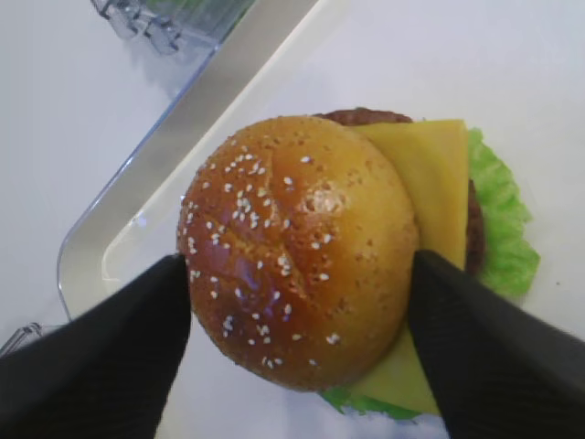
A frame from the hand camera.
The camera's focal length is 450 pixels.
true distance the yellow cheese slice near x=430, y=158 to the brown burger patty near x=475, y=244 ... 30 millimetres.
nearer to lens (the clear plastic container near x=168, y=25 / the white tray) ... The white tray.
